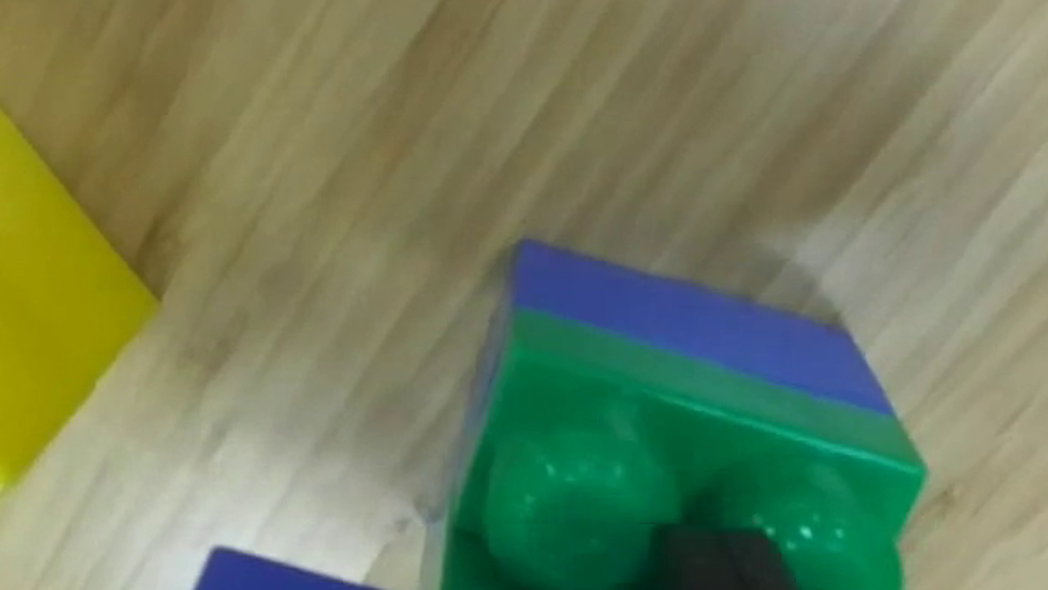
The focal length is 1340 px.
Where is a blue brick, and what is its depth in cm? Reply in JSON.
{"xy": [736, 335], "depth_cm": 21.7}
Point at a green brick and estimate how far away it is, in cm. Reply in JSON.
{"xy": [630, 444], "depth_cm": 17.9}
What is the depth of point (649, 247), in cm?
23.7
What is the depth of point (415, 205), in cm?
23.4
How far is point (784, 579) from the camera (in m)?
0.15
